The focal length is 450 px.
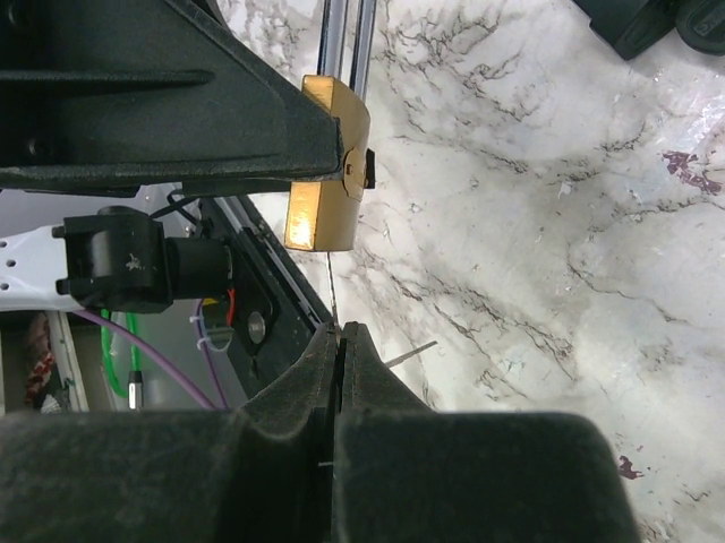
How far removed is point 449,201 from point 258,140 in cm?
17.6

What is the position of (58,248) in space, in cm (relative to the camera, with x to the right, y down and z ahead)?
(-24.7, -2.1, 35.2)

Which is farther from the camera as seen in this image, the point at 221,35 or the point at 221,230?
the point at 221,230

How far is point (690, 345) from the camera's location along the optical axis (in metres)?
0.179

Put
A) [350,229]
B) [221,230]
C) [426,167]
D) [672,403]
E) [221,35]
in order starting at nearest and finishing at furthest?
[221,35], [350,229], [672,403], [426,167], [221,230]

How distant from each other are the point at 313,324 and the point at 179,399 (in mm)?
313

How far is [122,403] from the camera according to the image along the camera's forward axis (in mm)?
774

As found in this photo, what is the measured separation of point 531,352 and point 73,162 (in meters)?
0.211

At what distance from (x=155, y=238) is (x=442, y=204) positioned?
10.51 inches

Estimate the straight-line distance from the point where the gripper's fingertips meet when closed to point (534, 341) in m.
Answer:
0.123

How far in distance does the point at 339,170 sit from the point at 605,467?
0.091 metres

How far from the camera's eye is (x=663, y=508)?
0.614 ft

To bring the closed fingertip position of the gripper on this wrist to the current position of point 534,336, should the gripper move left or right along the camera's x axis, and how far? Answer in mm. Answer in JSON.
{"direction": "right", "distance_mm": 93}

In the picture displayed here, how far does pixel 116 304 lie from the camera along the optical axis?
0.375 meters

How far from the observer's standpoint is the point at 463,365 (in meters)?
0.261

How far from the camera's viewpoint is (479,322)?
0.253 m

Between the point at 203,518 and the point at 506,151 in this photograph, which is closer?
the point at 203,518

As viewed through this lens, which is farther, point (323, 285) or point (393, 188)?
point (323, 285)

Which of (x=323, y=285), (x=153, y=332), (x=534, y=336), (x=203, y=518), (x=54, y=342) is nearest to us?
(x=203, y=518)

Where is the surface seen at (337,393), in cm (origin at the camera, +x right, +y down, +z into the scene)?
(-0.6, 2.4, 8.8)

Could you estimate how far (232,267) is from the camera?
17.87 inches

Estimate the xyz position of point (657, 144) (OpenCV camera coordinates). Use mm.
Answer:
(124, -55, 186)

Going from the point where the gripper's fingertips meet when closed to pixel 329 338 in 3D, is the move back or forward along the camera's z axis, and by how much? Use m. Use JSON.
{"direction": "back", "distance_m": 0.025}

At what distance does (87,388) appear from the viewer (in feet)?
7.083

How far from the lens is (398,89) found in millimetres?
294

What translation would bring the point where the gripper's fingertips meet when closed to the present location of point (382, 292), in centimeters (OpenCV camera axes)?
(1.7, -0.7, 16.0)

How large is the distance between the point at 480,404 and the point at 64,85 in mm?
235
